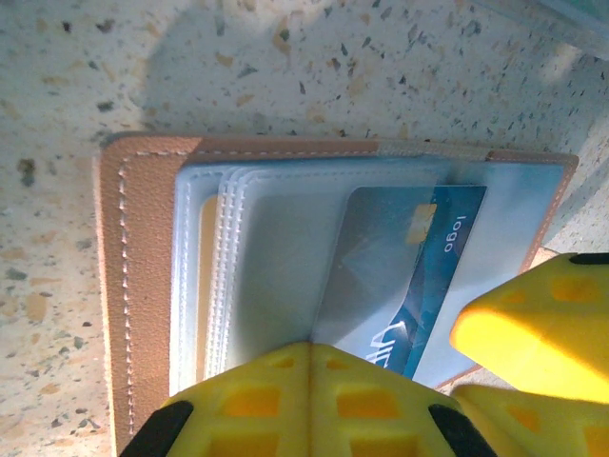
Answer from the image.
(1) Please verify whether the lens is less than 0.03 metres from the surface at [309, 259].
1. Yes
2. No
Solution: 2.
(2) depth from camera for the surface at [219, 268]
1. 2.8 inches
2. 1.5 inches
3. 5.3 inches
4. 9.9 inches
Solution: 1.
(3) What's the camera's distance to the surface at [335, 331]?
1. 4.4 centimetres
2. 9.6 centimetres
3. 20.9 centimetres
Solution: 2.
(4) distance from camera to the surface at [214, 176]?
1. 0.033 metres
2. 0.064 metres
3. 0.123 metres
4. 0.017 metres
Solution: 2.
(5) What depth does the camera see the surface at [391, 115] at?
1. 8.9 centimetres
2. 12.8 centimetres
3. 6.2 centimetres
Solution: 1.
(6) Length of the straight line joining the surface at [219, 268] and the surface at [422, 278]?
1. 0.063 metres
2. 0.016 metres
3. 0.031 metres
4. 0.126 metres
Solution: 1.
